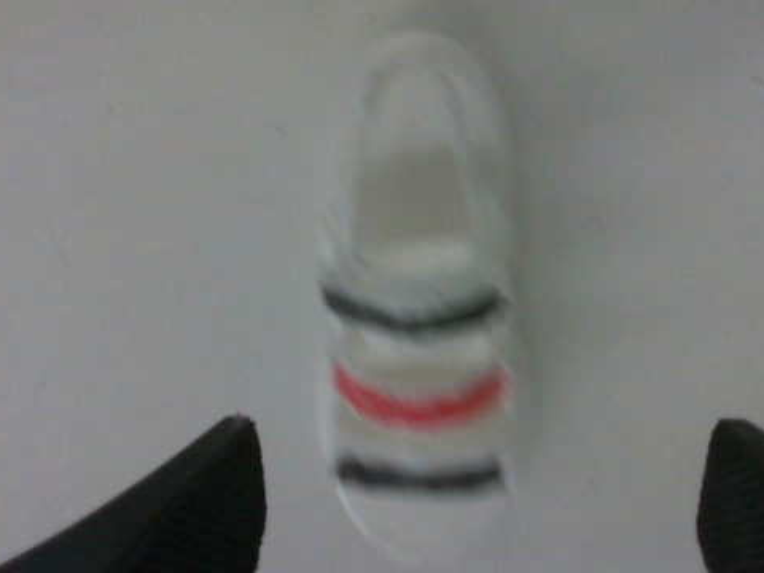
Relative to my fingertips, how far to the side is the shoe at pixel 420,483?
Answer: Approximately 1.1 cm left.
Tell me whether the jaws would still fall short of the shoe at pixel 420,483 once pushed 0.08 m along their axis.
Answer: no
